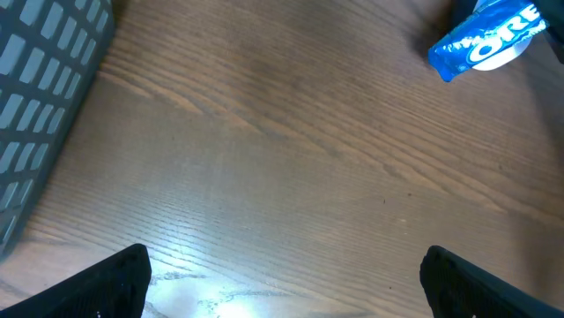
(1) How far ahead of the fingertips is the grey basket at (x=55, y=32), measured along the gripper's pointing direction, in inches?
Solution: 6.6 inches
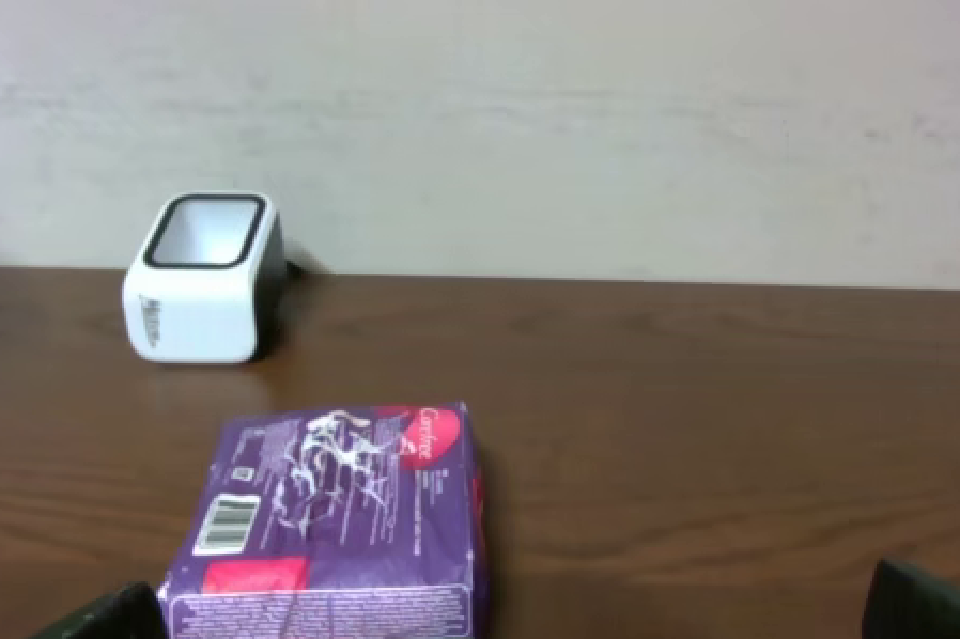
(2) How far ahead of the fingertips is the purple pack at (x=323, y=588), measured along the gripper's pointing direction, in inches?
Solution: 4.7 inches
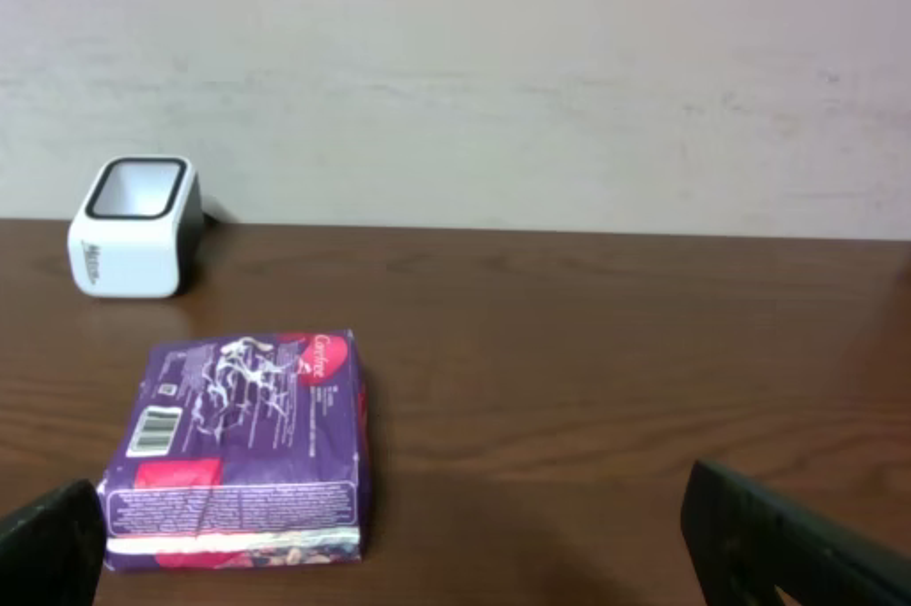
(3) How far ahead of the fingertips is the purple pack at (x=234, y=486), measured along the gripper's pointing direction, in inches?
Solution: 4.7 inches
